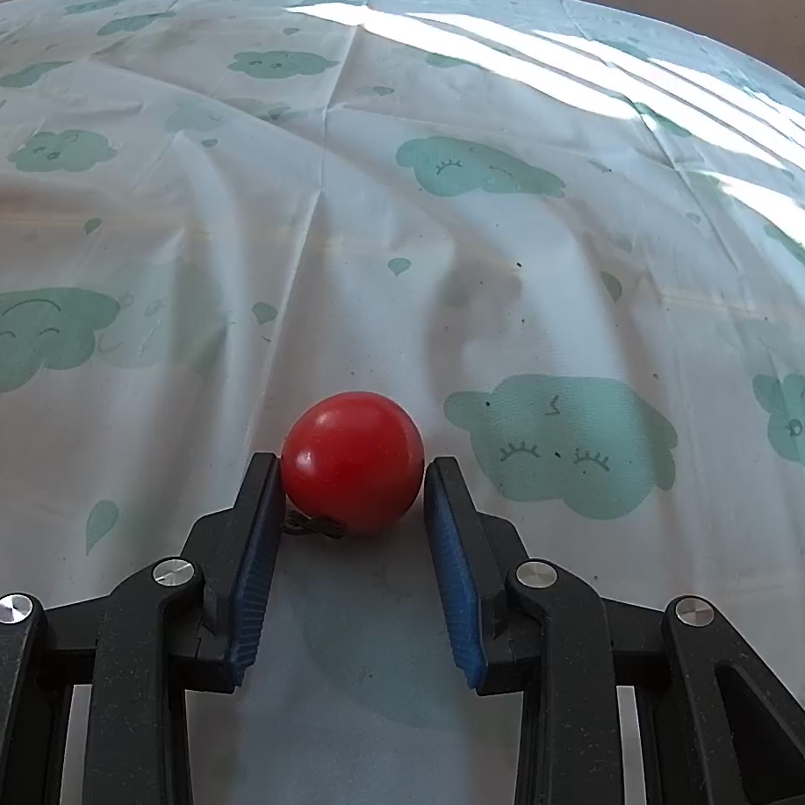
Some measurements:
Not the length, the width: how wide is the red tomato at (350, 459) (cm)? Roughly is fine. Around 3 cm.
